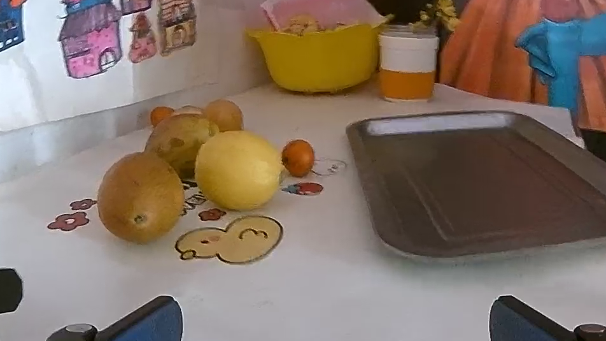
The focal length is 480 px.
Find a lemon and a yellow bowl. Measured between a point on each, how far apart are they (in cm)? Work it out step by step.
Lemon: pixel (240, 167), depth ~ 31.2 cm
Yellow bowl: pixel (321, 61), depth ~ 65.3 cm
Gap in the image plane ~ 16.8 cm
Depth gap = 65.3 - 31.2 = 34.1 cm
Total distance = sqrt(gap in the image plane**2 + depth gap**2) = sqrt(16.8**2 + 34.1**2) = 38.0 cm
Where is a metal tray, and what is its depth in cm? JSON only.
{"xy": [459, 185], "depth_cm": 37.4}
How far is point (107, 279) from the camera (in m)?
0.245
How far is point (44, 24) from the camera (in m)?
0.383
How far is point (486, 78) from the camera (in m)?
0.957
